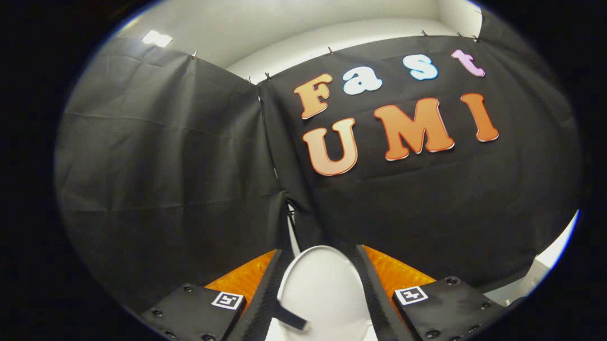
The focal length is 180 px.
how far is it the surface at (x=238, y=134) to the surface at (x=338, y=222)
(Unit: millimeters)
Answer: 911 mm
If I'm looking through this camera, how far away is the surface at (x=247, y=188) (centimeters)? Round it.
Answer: 106 cm
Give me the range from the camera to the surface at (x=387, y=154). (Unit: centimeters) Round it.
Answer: 90 cm
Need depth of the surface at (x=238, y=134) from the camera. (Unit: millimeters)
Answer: 1105 mm
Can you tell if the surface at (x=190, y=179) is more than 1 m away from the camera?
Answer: No
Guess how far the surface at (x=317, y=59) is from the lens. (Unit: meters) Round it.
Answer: 1.17 m
